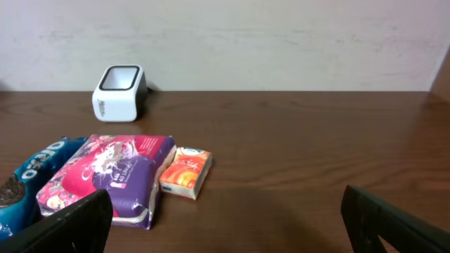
The distance of the packet near [181, 178] from the blue Oreo pack near [19, 207] is about 0.179 meters.
Relative to the camera, the packet near [181, 178] sits at a depth of 0.289 meters.
A grasp on the packet near [181, 178] requires a jaw opening of about 0.048 meters.
